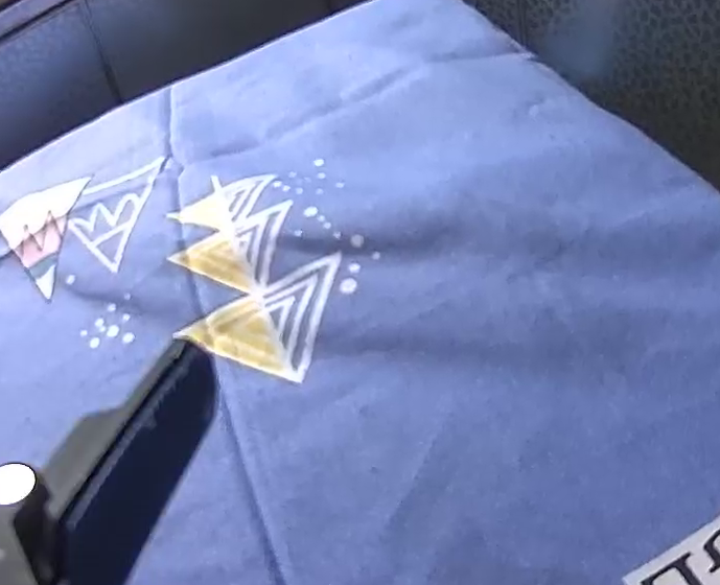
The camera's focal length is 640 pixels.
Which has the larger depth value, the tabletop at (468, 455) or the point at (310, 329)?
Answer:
point at (310, 329)
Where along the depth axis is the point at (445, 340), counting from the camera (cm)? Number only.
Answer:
27.9
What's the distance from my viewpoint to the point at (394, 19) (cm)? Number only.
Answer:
47.0
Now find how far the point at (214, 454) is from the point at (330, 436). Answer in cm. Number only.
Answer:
5.3
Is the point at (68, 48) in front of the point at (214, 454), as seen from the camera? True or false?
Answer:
False.
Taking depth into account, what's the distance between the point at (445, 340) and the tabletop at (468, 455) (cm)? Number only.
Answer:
5.5
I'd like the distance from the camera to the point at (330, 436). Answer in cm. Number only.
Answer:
26.8
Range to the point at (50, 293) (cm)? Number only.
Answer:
36.8
